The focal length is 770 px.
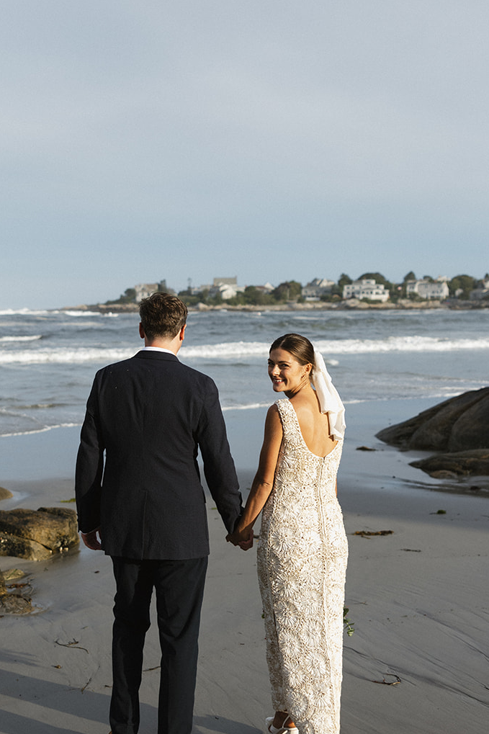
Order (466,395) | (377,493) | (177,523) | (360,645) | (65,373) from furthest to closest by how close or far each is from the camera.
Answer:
(65,373) > (466,395) > (377,493) > (360,645) > (177,523)

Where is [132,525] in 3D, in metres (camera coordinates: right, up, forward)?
(-0.48, -0.68, 3.42)

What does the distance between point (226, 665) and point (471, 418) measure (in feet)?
26.2

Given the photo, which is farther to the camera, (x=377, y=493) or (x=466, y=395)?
(x=466, y=395)

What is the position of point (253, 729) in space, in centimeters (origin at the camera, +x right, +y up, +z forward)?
(4, -176, 400)

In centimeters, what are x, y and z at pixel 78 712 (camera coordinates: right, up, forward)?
(-85, -175, 415)

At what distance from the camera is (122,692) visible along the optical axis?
3589mm

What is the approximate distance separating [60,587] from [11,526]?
1.11 metres

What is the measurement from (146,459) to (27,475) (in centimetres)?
762

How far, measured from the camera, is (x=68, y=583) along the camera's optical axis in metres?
6.37

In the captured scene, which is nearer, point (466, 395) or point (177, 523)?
point (177, 523)

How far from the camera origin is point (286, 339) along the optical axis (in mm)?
3489

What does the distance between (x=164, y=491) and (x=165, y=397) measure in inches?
16.1

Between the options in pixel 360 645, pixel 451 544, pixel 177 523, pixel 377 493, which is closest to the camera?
pixel 177 523

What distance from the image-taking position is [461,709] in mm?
4115

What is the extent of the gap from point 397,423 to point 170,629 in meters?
11.8

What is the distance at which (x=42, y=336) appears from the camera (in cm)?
4784

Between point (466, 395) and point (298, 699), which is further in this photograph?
point (466, 395)

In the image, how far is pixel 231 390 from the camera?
20.5m

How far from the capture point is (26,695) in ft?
14.3

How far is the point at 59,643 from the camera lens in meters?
5.09

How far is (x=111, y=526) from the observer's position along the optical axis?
3447 mm

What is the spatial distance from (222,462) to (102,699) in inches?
68.2
